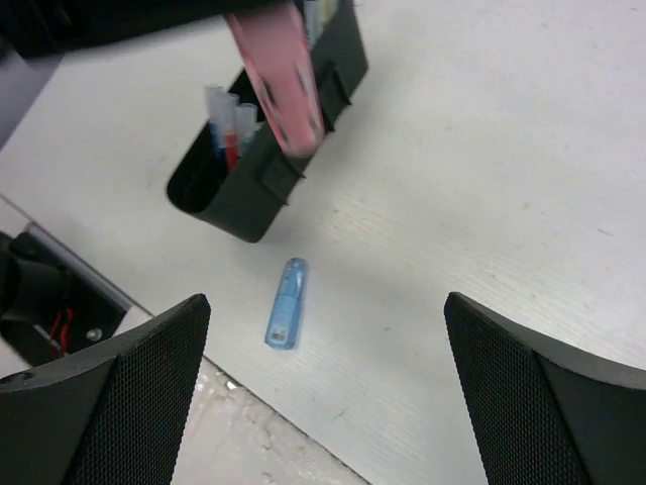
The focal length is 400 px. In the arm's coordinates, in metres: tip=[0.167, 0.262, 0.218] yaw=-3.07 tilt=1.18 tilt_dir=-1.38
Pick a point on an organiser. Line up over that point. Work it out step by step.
Organiser: at (253, 173)
Spot straight below the gripper: (399, 334)
Gap right in the picture: about -0.106 m
Gap up in the picture: about 0.131 m
Picture right, in the arm's axes = (cos(yaw), sin(yaw)) = (cos(-3.07), sin(-3.07)) = (-0.997, -0.072)
Picture up, in the arm's axes = (-sin(yaw), cos(yaw)) = (0.072, -0.997)
Move = gap right * picture right + gap up * picture up = -0.106 * (-0.997, -0.072) + 0.131 * (0.072, -0.997) = (0.115, -0.123) m
Goal = tip + move = (0.167, 0.262) + (0.115, -0.123) = (0.282, 0.139) m
Length of the move = sqrt(0.115^2 + (-0.123)^2) = 0.168 m
Lined up before moving (within 0.02 m)? 0.168 >= 0.02, so no
